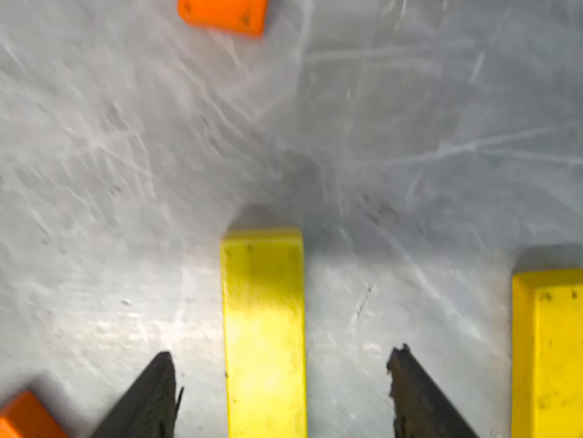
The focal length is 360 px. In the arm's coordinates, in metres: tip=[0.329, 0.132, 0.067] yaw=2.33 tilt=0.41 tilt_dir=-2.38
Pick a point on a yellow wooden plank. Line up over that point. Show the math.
Yellow wooden plank: at (264, 293)
Where the gripper would land: (287, 313)
Gap right in the image ~ -0.008 m
Gap up in the image ~ 0.006 m
Image right, in the arm's axes = (cos(yaw), sin(yaw)) = (cos(2.33), sin(2.33)) = (-0.688, 0.725)
Image up, in the arm's axes = (-sin(yaw), cos(yaw)) = (-0.725, -0.688)
Move = gap right * image right + gap up * image up = -0.008 * (-0.688, 0.725) + 0.006 * (-0.725, -0.688) = (0.001, -0.010) m
Target = tip + move = (0.329, 0.132) + (0.001, -0.010) = (0.330, 0.122) m
Distance to move = sqrt(0.001**2 + (-0.010)**2) = 0.010 m
Lined up already (within 0.02 m)? 0.010 < 0.02, so yes
